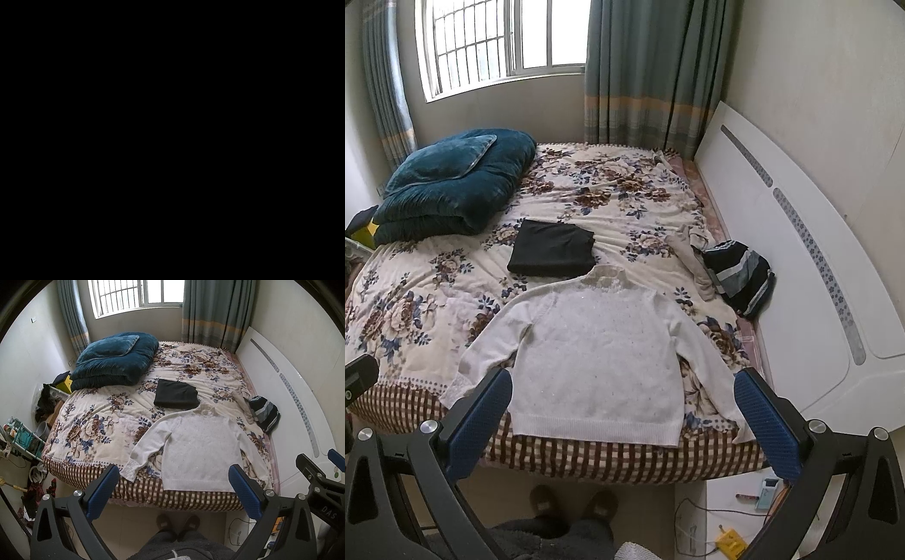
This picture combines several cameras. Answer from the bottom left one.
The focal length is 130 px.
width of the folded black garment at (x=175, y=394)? about 29.7 cm
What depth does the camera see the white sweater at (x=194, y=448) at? about 75.6 cm
